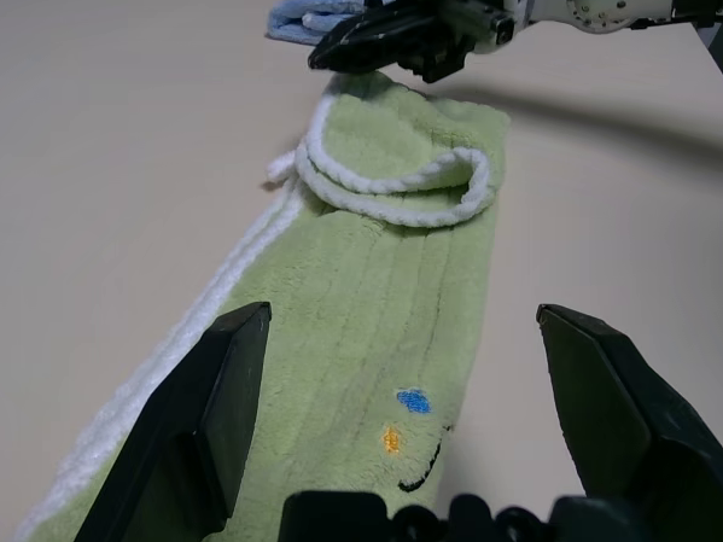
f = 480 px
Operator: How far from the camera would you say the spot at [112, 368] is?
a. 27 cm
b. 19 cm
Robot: b. 19 cm
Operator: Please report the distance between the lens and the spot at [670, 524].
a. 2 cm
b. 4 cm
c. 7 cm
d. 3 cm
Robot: c. 7 cm
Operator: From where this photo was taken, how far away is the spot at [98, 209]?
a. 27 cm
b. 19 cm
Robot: a. 27 cm
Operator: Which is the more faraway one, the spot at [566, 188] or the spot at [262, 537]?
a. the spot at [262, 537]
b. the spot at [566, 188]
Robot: b. the spot at [566, 188]
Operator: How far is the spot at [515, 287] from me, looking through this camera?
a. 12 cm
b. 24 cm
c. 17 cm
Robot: b. 24 cm
